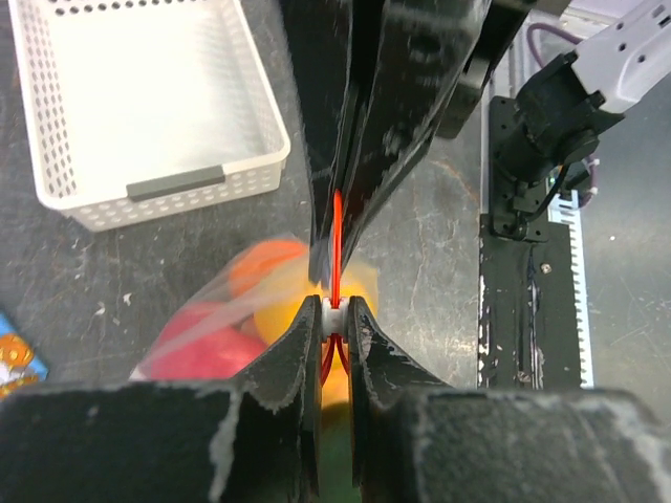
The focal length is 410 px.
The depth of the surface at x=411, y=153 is 13 cm.
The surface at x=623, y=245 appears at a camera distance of 49 cm.
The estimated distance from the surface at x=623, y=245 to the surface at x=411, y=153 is 48 cm.
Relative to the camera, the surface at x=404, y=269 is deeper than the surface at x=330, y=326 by 30 cm.
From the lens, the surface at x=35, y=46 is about 39 cm away.
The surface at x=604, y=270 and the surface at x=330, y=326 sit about 46 cm from each other.
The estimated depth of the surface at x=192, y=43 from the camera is 49 cm.
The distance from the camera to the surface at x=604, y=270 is 47 cm.
